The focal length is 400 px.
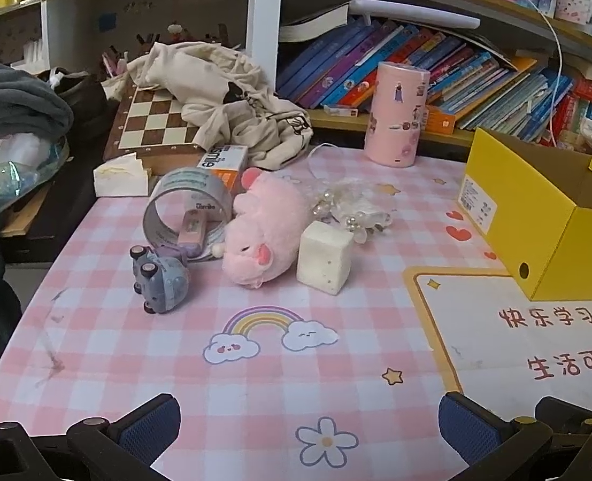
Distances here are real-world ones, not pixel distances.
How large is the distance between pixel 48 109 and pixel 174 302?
0.340m

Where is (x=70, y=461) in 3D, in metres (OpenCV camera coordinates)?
(-0.056, 0.051, 0.074)

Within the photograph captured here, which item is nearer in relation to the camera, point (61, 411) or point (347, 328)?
point (61, 411)

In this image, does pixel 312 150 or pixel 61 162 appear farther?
pixel 312 150

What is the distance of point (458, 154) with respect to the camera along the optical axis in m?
0.733

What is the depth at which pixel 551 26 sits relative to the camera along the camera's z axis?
21.24 inches

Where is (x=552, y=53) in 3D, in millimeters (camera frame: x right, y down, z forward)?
(610, -487, 753)

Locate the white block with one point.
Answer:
(324, 256)

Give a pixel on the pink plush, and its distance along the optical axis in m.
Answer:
[264, 231], 0.335 m

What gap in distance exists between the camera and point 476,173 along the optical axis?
1.599 feet

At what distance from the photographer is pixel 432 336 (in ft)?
1.048

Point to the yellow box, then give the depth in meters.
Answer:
[571, 219], 0.311 meters

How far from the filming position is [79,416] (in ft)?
0.757

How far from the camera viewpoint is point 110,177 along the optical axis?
1.572 ft

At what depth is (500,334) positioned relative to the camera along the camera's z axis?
0.325 metres

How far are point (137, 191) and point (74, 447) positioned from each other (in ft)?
1.502

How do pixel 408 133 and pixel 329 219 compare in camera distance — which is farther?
pixel 408 133

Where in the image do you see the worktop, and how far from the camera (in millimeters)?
(255, 385), 269 millimeters

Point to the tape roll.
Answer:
(186, 207)

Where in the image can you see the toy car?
(159, 279)

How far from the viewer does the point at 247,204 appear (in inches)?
13.70

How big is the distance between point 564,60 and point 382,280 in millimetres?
818

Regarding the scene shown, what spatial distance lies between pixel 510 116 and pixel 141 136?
2.346 ft
